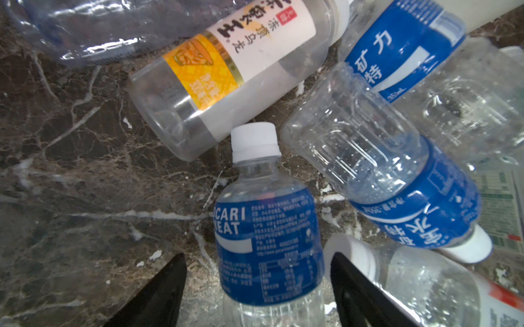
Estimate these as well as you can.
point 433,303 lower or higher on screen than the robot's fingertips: lower
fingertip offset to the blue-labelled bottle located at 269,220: right by 0.7 centimetres, up by 2.3 centimetres, forward by 0.5 centimetres
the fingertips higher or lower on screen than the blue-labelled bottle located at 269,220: lower
